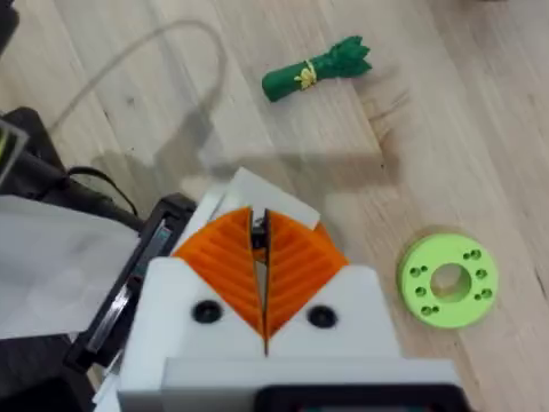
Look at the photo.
What is the distance between the camera and the green round disc? Reply in plain English.
The green round disc sits 387 mm from the camera.

will need to grip the green round disc, how wide is it
Reply in plain English.
The green round disc has a width of 89 mm.

